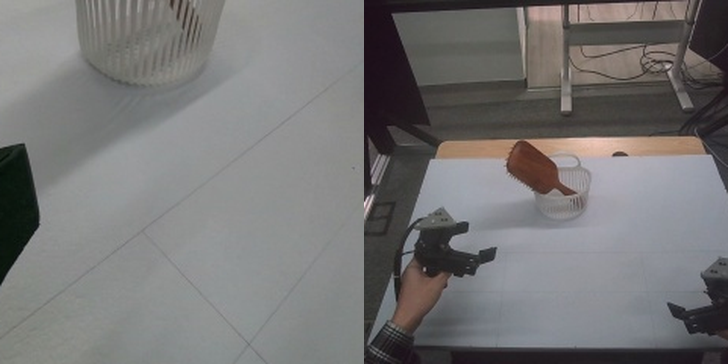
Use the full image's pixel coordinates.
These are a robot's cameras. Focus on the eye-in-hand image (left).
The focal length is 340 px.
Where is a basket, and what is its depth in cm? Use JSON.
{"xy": [146, 38], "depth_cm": 24.9}
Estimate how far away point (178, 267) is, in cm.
21.1
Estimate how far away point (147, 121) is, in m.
0.27
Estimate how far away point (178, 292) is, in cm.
20.2
